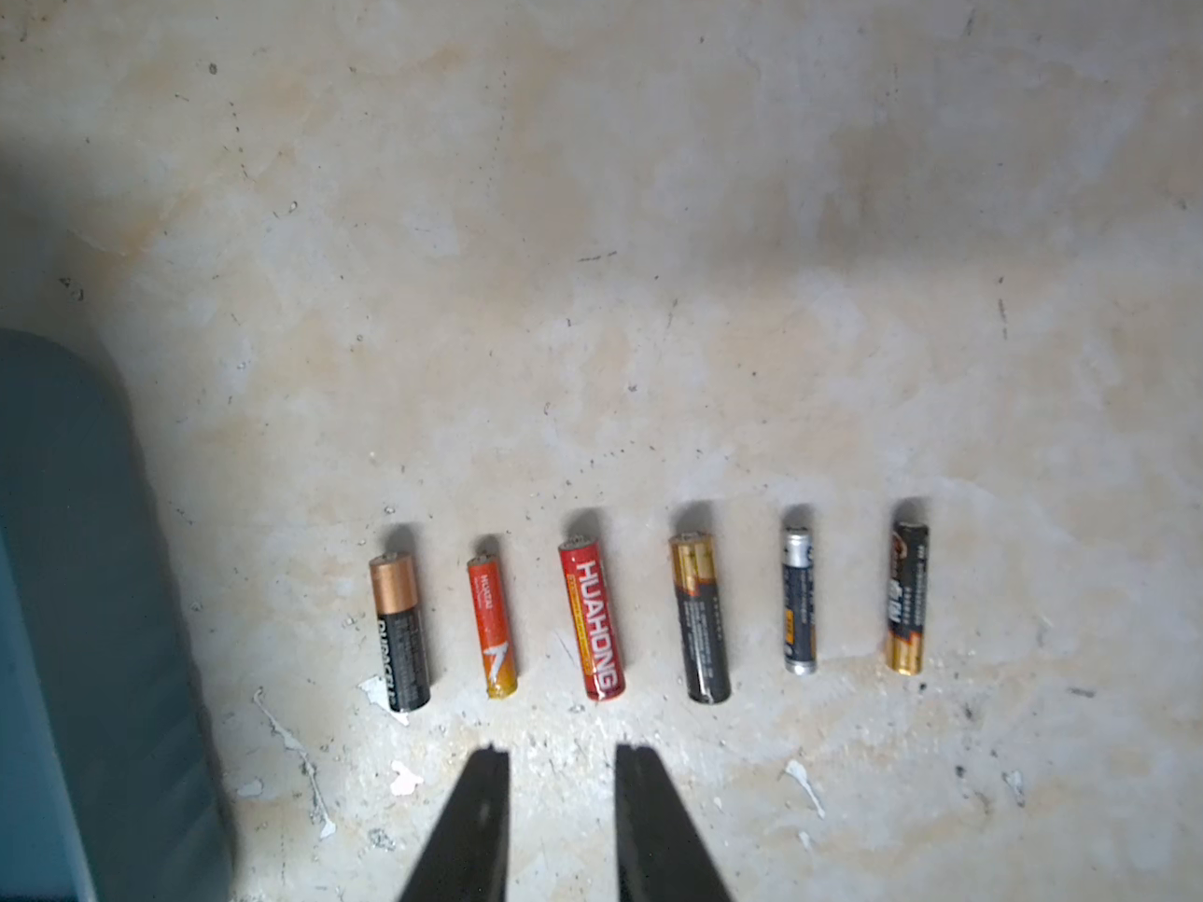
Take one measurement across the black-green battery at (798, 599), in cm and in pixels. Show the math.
Physical size: about 4.4 cm
Edge pixels: (797, 528), (800, 674)
Size in pixels = sqrt((800 - 797)^2 + (674 - 528)^2) = 146 px
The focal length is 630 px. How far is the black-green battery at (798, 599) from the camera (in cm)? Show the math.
Depth = focal length * physical size / size in pixels = 630 * 4.4 / 146 = 19.0 cm
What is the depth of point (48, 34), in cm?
21.9
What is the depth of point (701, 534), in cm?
19.8
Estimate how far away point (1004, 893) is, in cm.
20.4
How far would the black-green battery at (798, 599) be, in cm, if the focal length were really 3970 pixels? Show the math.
Depth = focal length * physical size / size in pixels = 3970 * 4.4 / 146 = 119.6 cm
